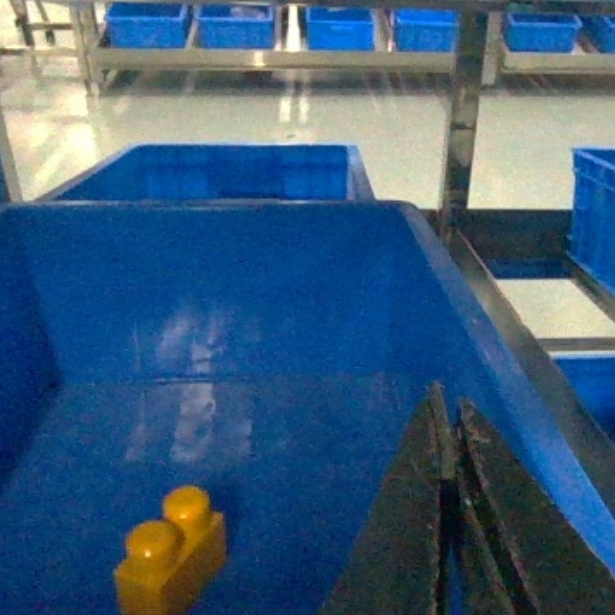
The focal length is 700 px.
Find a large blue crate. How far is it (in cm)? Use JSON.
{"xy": [149, 170], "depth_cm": 102.4}
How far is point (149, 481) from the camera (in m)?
0.514
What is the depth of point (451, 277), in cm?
46.0
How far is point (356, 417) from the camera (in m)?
0.596
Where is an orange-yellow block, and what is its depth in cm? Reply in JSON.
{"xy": [177, 553], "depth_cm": 38.9}
